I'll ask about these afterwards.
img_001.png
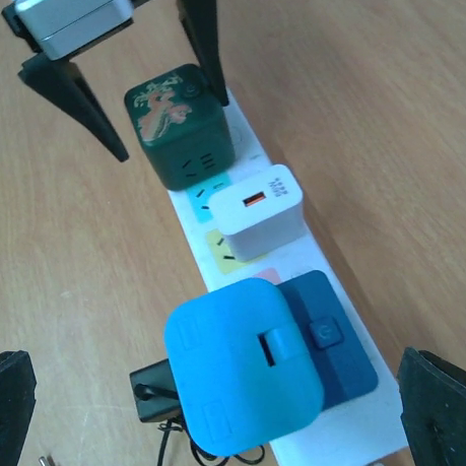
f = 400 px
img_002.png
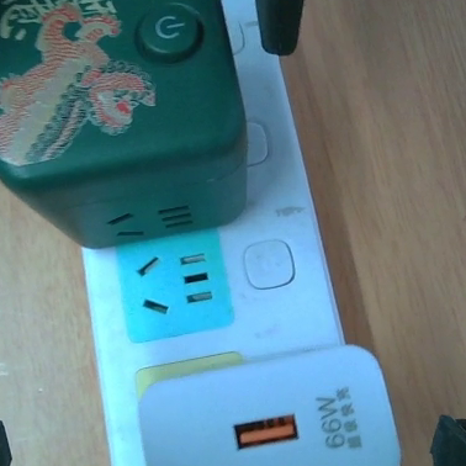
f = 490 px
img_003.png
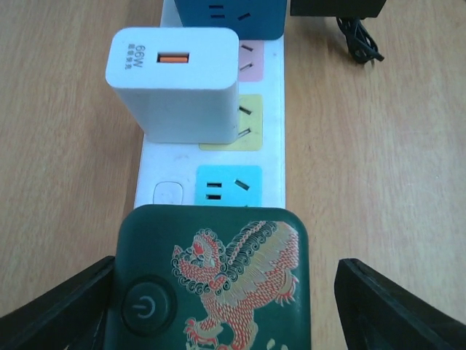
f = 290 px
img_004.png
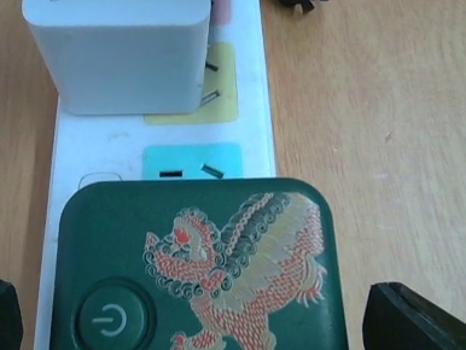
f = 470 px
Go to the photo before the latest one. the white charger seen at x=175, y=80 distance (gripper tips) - 7.2 cm
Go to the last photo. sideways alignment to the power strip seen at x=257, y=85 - right by 2.3 cm
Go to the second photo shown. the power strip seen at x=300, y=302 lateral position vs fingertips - right by 2.5 cm
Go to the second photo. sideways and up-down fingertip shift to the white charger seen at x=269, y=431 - right by 1.0 cm / up by 0.1 cm
